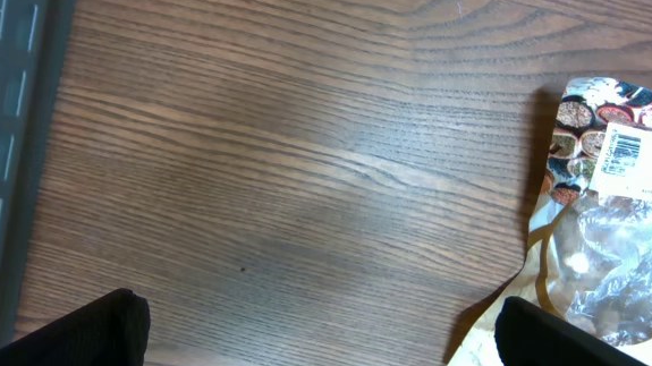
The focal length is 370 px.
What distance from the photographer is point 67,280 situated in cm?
25.5

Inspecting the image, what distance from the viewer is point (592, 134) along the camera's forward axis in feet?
0.72

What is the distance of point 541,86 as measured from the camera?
0.25m

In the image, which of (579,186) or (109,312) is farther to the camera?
(579,186)

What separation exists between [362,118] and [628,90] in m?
0.15

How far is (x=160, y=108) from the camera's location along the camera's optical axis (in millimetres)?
248

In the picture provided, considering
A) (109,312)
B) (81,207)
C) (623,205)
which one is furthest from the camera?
(81,207)

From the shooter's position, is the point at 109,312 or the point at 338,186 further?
the point at 338,186

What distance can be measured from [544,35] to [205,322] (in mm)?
305

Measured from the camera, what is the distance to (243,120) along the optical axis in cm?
24.9

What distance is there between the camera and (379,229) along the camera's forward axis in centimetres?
25.5

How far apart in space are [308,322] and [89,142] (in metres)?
0.20

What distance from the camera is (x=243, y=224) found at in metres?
0.25

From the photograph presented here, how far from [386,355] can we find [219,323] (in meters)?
0.12

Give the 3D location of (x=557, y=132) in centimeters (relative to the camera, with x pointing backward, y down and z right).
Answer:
(-23.1, -3.2, 14.4)

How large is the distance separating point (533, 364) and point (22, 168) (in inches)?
11.78

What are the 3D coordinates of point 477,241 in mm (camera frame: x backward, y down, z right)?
(-257, 41, 105)

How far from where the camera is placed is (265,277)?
0.26 metres

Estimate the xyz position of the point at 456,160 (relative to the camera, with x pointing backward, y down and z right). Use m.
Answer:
(-0.253, -0.015, 0.089)

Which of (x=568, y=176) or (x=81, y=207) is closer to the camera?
(x=568, y=176)

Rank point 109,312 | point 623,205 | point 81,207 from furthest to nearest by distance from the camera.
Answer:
point 81,207, point 623,205, point 109,312

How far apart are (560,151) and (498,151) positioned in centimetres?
3.6

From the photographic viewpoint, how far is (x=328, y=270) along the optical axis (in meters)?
0.26
